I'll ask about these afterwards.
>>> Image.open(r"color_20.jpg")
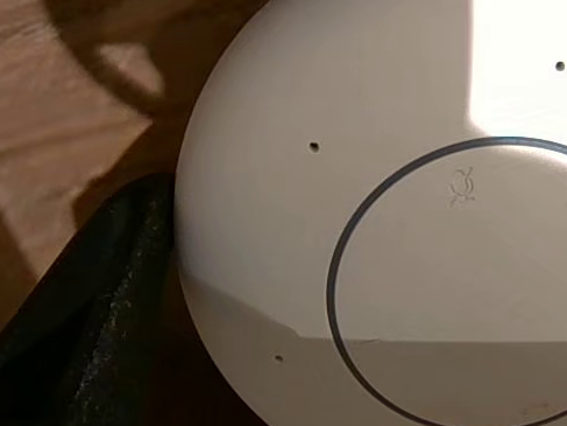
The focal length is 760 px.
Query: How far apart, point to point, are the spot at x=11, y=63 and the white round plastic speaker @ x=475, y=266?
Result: Around 11.3 cm, point to point.
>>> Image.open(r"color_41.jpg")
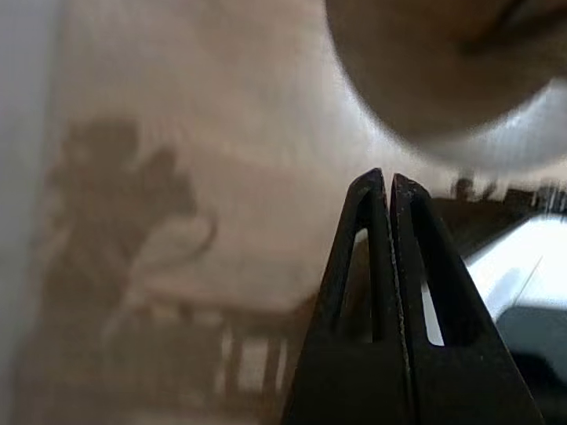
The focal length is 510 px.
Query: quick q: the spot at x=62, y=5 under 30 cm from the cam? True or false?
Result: False
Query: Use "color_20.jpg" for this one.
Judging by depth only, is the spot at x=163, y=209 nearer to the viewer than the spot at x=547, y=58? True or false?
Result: False
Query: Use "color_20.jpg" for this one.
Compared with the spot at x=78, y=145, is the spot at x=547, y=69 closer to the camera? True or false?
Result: True
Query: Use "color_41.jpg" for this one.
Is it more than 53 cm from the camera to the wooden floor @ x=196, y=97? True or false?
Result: True
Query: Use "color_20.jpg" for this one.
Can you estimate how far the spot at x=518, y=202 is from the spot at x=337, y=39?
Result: ~3.4 cm
